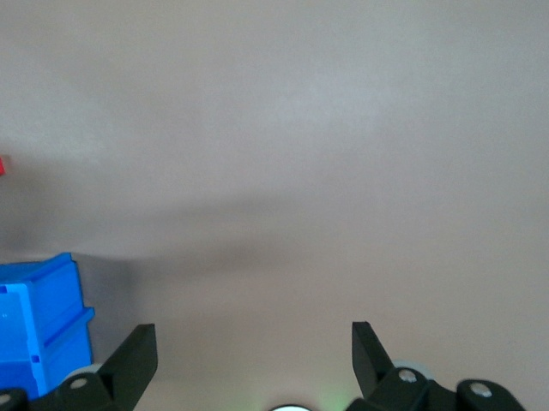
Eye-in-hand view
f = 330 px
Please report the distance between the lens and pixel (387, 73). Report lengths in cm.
56 cm
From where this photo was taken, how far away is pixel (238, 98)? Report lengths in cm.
58 cm
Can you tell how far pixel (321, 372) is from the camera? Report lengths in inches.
26 in
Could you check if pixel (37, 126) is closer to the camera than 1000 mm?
Yes
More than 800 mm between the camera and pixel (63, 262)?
No
